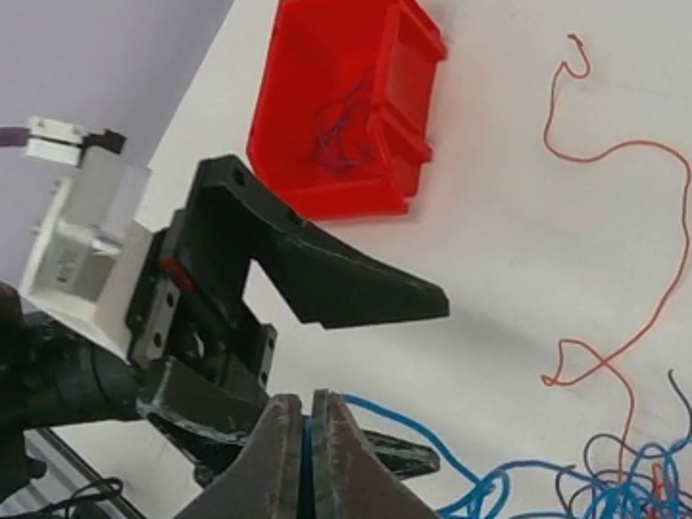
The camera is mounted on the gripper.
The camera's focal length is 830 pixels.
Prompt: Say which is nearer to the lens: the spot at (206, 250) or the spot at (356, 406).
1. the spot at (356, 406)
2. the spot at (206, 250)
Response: 2. the spot at (206, 250)

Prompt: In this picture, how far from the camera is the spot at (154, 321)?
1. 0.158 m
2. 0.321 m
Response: 2. 0.321 m

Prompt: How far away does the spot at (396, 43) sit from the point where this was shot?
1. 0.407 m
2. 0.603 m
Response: 2. 0.603 m

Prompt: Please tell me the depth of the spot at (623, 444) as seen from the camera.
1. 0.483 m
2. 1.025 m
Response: 1. 0.483 m

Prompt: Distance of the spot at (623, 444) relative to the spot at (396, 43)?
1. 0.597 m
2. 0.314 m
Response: 2. 0.314 m

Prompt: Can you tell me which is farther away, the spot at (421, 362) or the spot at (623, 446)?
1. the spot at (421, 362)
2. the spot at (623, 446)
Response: 1. the spot at (421, 362)

